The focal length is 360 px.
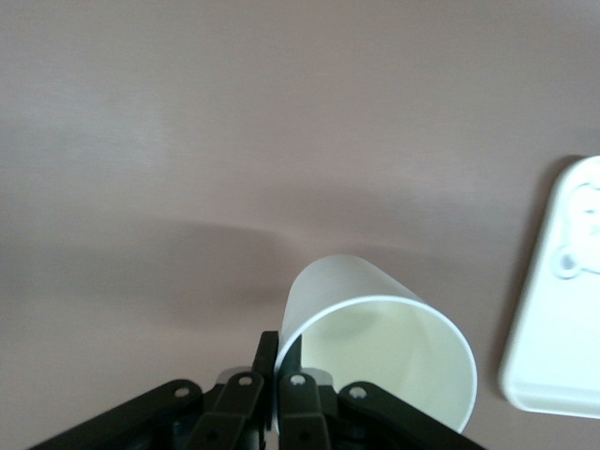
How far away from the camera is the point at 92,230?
25.1 cm

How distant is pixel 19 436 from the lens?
0.870ft

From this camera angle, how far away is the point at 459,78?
271 mm

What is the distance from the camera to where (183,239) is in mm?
261

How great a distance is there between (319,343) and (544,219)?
222 millimetres

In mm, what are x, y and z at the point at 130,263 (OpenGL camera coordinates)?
(-123, -25, -258)

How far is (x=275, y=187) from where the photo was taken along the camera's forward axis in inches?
10.40

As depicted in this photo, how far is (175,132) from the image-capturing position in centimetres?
24.9

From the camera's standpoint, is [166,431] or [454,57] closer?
[166,431]

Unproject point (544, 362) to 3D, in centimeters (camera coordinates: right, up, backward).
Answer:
(20.9, -11.5, -31.1)

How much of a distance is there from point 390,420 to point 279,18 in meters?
0.250

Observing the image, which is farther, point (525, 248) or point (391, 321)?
point (525, 248)

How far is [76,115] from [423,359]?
256mm

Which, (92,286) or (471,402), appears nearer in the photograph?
(471,402)

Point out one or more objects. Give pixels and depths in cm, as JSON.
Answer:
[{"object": "cup", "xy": [374, 341], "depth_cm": 19.9}]

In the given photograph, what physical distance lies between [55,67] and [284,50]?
0.149 meters

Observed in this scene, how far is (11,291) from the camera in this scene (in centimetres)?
24.9

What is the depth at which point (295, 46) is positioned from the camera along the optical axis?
0.251 m
